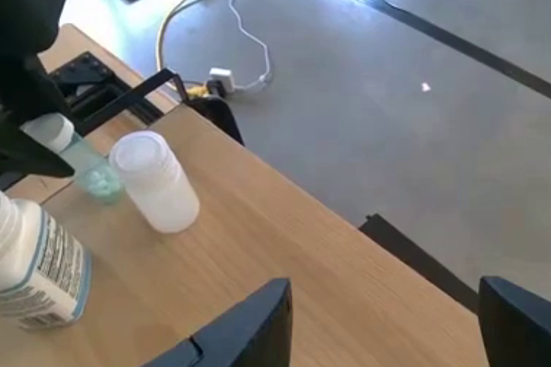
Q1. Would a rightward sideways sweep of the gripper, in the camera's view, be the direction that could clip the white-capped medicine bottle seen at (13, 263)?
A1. No.

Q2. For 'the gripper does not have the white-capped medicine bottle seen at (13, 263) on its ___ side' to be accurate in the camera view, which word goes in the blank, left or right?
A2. Right.

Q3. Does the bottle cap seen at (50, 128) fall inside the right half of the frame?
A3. No.

